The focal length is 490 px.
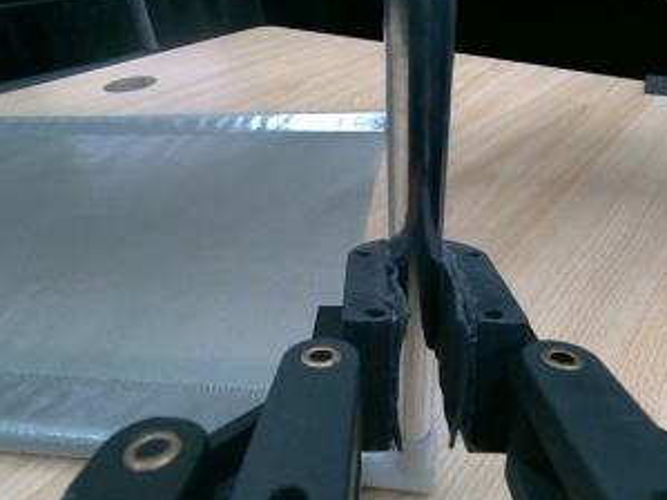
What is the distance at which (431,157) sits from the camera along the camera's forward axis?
0.08 m

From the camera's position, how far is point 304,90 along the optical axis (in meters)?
0.44

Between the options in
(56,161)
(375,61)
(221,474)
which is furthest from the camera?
(375,61)

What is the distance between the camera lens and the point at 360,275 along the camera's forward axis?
0.09m

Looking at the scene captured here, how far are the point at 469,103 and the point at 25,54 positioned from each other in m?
1.72

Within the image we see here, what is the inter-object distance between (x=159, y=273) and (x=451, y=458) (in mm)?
158

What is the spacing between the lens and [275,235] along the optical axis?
25.1cm

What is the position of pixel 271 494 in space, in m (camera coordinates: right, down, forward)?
(-0.006, 0.024, 0.048)

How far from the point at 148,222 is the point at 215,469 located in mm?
231

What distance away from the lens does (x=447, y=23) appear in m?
0.07

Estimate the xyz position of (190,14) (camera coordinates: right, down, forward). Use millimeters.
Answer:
(-564, -936, 1969)

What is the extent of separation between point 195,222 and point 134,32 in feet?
5.52

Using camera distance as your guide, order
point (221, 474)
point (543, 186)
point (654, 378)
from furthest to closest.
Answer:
point (543, 186) > point (654, 378) > point (221, 474)

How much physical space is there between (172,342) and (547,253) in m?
0.17

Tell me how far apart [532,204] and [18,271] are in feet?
0.86

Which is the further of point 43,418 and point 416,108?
point 43,418

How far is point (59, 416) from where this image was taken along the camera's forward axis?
0.17 m

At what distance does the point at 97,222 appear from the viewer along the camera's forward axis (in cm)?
27.7

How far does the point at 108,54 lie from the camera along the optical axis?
1.69 m

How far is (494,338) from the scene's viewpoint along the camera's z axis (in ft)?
0.24

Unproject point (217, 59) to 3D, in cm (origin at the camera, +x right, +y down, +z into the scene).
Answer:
(-12.8, -21.2, 54.8)

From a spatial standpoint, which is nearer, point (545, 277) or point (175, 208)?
point (545, 277)

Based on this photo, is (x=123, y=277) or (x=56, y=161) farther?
(x=56, y=161)
